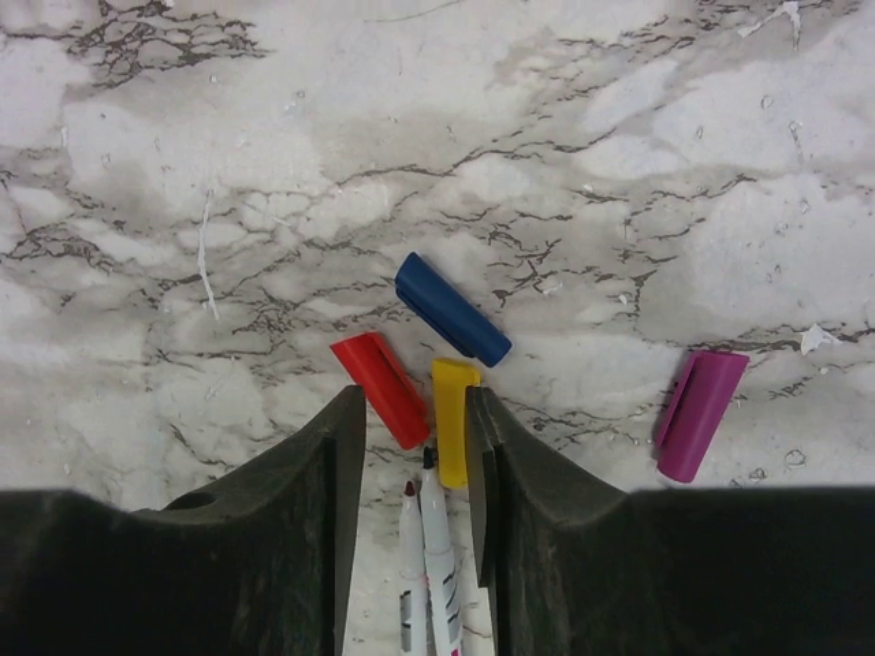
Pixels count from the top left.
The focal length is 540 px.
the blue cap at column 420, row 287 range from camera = 162 mm.
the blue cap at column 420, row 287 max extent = 40 mm.
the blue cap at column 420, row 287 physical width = 13 mm.
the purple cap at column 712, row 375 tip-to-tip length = 40 mm.
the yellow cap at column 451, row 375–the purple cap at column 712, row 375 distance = 76 mm.
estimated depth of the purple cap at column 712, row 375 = 153 mm.
